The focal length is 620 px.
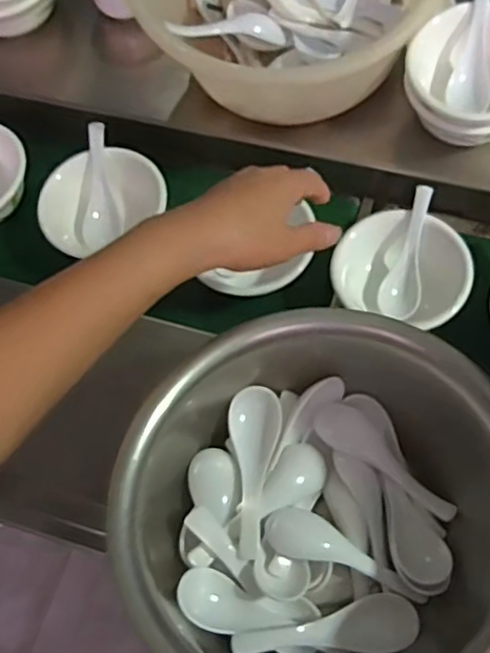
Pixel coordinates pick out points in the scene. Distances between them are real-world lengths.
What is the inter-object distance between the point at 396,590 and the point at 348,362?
0.161m

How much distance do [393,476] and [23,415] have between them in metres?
0.248

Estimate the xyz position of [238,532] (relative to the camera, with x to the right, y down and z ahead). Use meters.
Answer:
(-0.004, 0.136, 0.392)

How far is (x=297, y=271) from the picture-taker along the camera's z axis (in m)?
0.537

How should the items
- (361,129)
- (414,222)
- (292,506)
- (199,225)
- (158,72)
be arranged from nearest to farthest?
(199,225) < (292,506) < (414,222) < (361,129) < (158,72)

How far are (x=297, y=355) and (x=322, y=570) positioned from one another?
0.500ft

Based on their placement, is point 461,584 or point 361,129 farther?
point 361,129

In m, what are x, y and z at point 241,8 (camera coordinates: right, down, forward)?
(-0.001, -0.273, 0.587)

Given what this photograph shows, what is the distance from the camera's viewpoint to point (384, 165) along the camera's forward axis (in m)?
0.616

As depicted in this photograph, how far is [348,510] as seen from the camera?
16.33 inches

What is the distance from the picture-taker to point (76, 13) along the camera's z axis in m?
0.689

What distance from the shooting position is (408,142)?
0.610 m

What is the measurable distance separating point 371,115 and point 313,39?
83 mm

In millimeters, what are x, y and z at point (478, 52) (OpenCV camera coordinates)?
(199, -227, 546)

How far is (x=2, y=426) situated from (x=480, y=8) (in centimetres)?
49.9

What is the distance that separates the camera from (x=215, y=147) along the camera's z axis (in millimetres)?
764

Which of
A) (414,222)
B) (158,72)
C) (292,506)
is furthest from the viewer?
(158,72)

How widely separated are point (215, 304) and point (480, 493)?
320 mm

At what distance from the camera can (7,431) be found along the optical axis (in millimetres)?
340

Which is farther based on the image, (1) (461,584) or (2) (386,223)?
(2) (386,223)

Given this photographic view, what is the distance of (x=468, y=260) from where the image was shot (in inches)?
19.91

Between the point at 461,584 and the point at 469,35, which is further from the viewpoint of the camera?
the point at 469,35

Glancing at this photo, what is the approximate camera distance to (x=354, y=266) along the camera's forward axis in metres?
0.548
